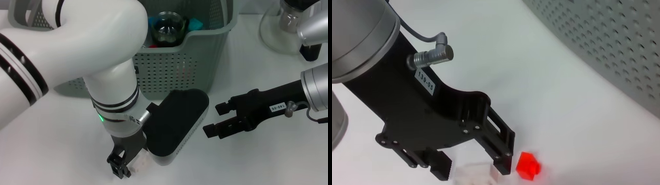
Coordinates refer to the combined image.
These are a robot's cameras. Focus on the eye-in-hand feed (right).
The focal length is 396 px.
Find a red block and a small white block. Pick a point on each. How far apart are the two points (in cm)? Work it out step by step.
Red block: pixel (527, 165), depth ≈ 30.1 cm
Small white block: pixel (475, 178), depth ≈ 31.5 cm
Offset in the image plane ≈ 4.2 cm
Depth offset = 31.5 - 30.1 = 1.4 cm
Total distance = √(offset in the image plane² + depth offset²) = √(4.2² + 1.4²) = 4.4 cm
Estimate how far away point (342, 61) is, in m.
0.20
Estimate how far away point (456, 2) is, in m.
0.51
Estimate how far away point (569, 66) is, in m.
0.36
